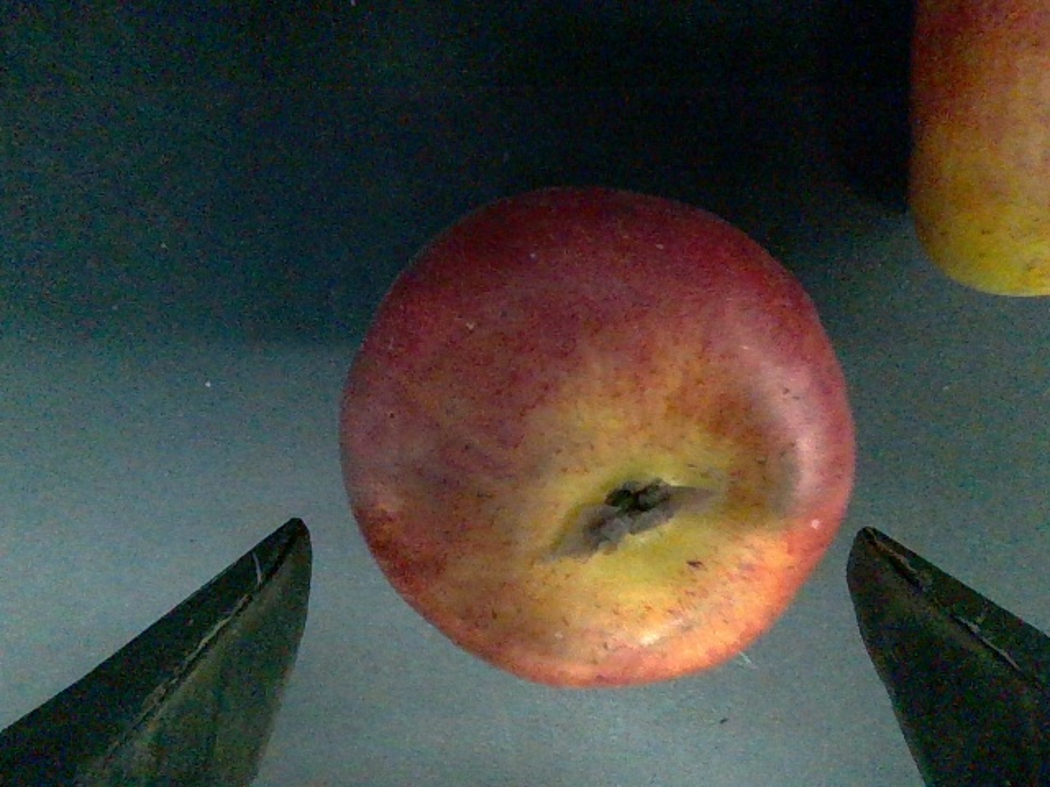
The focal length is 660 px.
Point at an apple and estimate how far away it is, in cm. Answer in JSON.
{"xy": [599, 436], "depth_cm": 7.6}
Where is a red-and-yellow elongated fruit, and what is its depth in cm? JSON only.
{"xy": [981, 148], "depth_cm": 10.2}
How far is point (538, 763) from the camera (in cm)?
16.8
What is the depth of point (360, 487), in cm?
8.7
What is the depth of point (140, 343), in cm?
14.4
